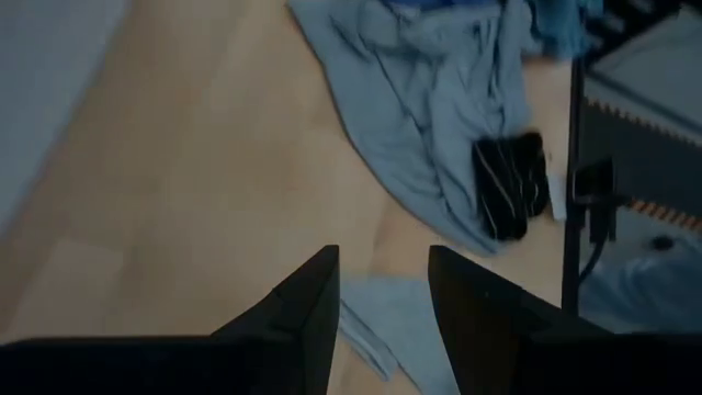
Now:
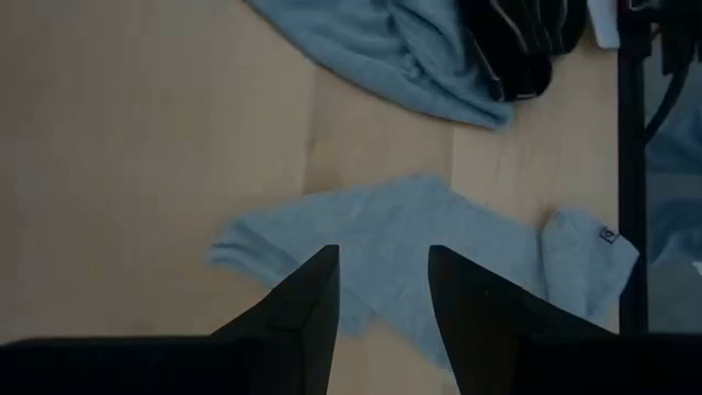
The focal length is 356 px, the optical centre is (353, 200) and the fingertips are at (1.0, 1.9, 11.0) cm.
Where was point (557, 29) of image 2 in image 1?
[531, 203]
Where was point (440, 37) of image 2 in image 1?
[464, 193]
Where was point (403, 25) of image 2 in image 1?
[443, 181]
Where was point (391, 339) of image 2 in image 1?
[407, 387]
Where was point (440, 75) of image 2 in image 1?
[460, 216]
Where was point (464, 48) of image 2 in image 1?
[477, 203]
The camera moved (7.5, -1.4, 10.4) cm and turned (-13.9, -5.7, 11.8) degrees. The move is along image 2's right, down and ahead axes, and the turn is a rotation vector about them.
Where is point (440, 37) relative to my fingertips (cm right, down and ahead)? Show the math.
In image 1: (464, 193)
Lens distortion: small
With the camera's turn undone = (464, 193) rotated by (13.9, 5.7, -11.8) degrees = (497, 74)
Parallax in x = 497 − 440 = 57 px
Pixels from centre = 497 − 353 = 144 px
Depth = (focal length × move right − pixels from centre × move ahead) / parallax = (356 × 7.5 − 144 × 10.4) / 57 = (2670 − 1497.6) / 57 = 1172.4 / 57 = 20.6 cm
Right of the camera = (x − centre x) × depth / focal length = (440 − 353) × 20.6 / 356 = 5.0 cm
Down from the camera = (y − centre y) × depth / focal length = (37 − 200) × 20.6 / 356 = -9.4 cm
From the fingertips = (right, down, depth) − fingertips = (5.0, -9.4, 20.6) − (1.0, 1.9, 11.0) = (4.0, -11.3, 9.6) cm
Between the fingers? no
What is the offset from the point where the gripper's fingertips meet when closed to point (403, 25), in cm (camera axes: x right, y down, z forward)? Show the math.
In image 1: (443, 181)
Lens distortion: small
With the camera's turn undone = (443, 181) rotated by (13.9, 5.7, -11.8) degrees = (472, 66)
Parallax in x = 472 − 403 = 69 px
Pixels from centre = 472 − 353 = 119 px
Depth = (focal length × move right − pixels from centre × move ahead) / parallax = (356 × 7.5 − 119 × 10.4) / 69 = (2670 − 1237.6) / 69 = 1432.4 / 69 = 20.8 cm
Right of the camera = (x − centre x) × depth / focal length = (403 − 353) × 20.8 / 356 = 2.9 cm
Down from the camera = (y − centre y) × depth / focal length = (25 − 200) × 20.8 / 356 = -10.2 cm
From the fingertips = (right, down, depth) − fingertips = (2.9, -10.2, 20.8) − (1.0, 1.9, 11.0) = (1.9, -12.1, 9.8) cm
Between the fingers? no
